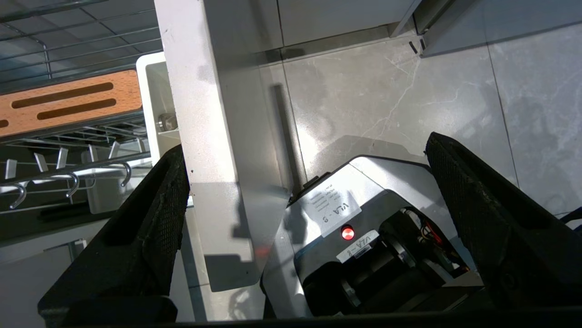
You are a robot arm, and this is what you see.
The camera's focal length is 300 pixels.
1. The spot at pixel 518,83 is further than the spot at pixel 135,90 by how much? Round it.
roughly 52 centimeters
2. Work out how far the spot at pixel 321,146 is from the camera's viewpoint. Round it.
roughly 88 centimeters
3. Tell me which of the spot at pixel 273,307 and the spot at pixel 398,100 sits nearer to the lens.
the spot at pixel 273,307
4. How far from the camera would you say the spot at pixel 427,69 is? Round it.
roughly 85 centimeters
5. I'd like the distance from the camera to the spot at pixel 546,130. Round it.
roughly 85 centimeters
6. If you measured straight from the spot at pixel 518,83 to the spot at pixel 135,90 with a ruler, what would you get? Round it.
roughly 100 centimeters
